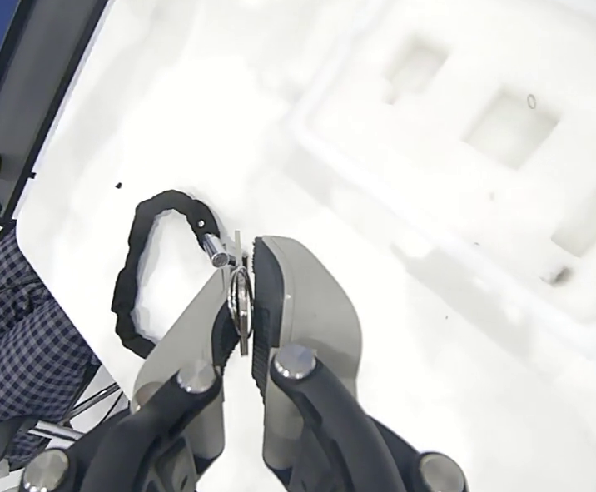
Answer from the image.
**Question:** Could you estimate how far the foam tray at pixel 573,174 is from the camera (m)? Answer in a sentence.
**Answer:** The distance from the camera to the foam tray at pixel 573,174 is 0.291 m.

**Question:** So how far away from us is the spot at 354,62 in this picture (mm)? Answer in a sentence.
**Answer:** From where the picture was taken, the spot at 354,62 is about 363 mm away.

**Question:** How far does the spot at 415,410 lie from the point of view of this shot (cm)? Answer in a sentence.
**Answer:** The z-distance from the camera to the spot at 415,410 is 35.1 cm.

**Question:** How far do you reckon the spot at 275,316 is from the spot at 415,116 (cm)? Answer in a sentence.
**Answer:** The spot at 275,316 and the spot at 415,116 sit about 28.8 cm from each other.

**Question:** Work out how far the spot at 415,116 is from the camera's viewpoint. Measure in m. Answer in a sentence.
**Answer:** In camera coordinates, the spot at 415,116 has a depth of 0.338 m.

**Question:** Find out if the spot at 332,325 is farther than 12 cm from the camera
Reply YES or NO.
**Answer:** NO

